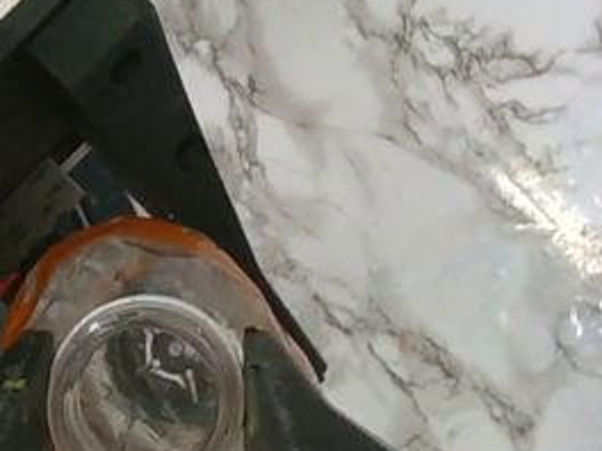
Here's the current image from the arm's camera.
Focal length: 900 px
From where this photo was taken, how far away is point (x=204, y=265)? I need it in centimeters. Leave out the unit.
16.7

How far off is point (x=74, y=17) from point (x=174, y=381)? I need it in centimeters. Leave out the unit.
6.4

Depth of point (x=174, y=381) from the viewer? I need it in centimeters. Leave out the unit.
14.7

